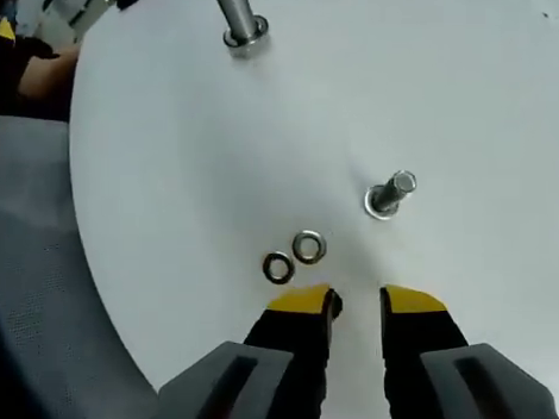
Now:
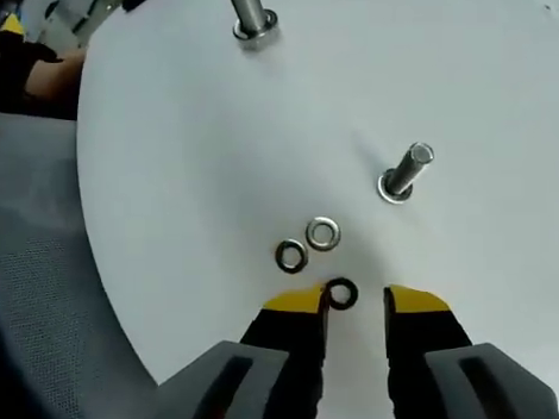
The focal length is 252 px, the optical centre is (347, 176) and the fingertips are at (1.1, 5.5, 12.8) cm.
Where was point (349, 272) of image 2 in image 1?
[336, 283]
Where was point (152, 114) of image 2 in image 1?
[144, 120]
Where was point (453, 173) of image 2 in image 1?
[442, 188]
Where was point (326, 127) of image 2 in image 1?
[315, 141]
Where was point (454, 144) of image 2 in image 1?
[444, 159]
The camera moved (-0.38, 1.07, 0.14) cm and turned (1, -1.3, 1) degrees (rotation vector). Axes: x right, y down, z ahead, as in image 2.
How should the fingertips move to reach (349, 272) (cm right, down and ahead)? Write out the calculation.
Same point in image 1: (336, 283)
Lens distortion: too large to triangulate
Estimated depth ≈ 12.9 cm
Right of the camera ≈ 0.2 cm
Down from the camera ≈ 5.2 cm
From the fingertips = (right, down, depth) - fingertips = (0.2, 5.2, 12.9) - (1.1, 5.5, 12.8) = (-0.9, -0.3, 0.1) cm
Between the fingers? yes
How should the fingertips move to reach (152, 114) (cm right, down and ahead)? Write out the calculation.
Same point in image 1: (144, 120)
Lens distortion: too large to triangulate
Estimated depth ≈ 15.7 cm
Right of the camera ≈ -16.0 cm
Down from the camera ≈ -5.1 cm
From the fingertips = (right, down, depth) - fingertips = (-16.0, -5.1, 15.7) - (1.1, 5.5, 12.8) = (-17.1, -10.6, 2.9) cm
Between the fingers? no
